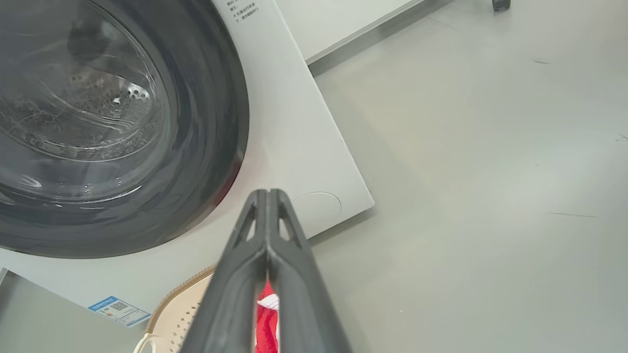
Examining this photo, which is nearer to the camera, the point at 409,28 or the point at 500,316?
the point at 500,316

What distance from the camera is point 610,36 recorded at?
29.21 inches

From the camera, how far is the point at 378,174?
754mm

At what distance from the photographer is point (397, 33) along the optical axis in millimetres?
1183

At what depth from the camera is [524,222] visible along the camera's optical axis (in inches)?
21.37

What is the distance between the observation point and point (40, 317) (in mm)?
944

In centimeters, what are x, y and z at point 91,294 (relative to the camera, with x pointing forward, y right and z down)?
(56.4, -42.1, 22.4)

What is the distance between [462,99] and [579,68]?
0.222 meters

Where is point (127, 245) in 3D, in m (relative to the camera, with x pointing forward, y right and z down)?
(0.493, -0.302, 0.112)

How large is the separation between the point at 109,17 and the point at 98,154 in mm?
208

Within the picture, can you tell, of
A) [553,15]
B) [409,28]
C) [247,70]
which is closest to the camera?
[247,70]

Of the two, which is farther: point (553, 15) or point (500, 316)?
point (553, 15)

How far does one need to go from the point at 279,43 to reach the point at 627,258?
53.5 centimetres

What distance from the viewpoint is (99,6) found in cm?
34.6

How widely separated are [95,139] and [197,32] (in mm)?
242

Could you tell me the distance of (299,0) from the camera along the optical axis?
3.252ft

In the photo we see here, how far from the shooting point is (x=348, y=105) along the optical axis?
1002mm

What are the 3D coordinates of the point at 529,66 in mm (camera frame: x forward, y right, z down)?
(786, 482, -246)

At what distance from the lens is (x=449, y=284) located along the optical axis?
522 millimetres

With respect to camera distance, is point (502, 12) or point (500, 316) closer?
point (500, 316)

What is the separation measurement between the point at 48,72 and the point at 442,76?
85.7 cm

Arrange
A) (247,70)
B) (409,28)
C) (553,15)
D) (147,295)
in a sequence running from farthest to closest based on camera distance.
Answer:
(409,28) > (553,15) > (147,295) > (247,70)

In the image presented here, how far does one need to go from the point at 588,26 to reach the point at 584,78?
19.2cm
